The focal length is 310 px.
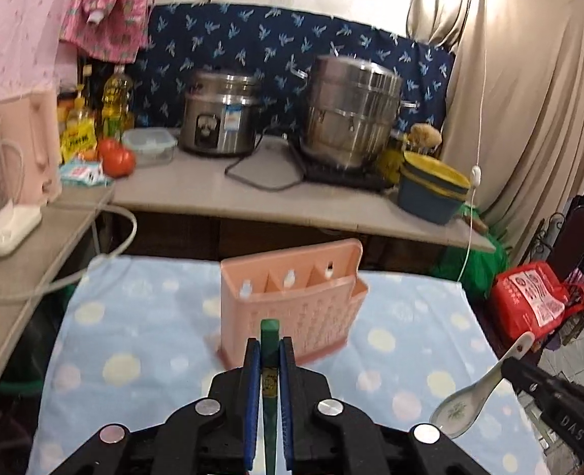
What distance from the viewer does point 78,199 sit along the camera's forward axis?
1.767ft

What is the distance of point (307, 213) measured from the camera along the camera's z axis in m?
0.725

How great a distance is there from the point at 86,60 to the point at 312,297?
3.692 feet

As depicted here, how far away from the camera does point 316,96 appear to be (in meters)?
0.819

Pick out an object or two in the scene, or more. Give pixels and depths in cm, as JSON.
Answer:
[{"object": "pink utensil basket", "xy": [289, 307], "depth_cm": 32.2}, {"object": "blue spotted cloth", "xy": [146, 342], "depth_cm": 37.6}, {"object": "green chopstick", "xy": [269, 337], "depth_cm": 11.1}]

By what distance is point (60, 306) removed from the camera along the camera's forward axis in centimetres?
56.1

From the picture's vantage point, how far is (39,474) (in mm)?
177

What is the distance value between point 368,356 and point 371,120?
0.640 meters

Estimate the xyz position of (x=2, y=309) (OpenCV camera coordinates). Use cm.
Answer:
(-38.7, 8.7, 27.5)

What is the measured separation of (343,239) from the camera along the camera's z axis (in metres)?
0.865

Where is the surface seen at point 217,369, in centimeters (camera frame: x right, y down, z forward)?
(-9.5, 16.9, 36.9)

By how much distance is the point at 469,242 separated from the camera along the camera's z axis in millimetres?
816

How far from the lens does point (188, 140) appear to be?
881mm

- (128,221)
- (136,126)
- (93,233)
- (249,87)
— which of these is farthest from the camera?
(136,126)

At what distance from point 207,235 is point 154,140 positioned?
31.5 cm

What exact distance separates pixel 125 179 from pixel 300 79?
0.740 meters

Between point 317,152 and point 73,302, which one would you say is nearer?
point 73,302

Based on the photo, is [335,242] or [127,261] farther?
[335,242]
